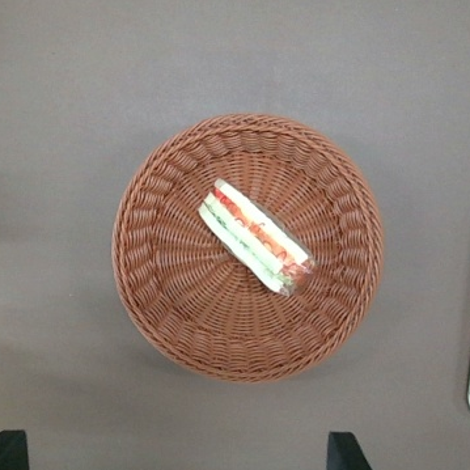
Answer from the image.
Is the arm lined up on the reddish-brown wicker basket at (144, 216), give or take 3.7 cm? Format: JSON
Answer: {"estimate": false}
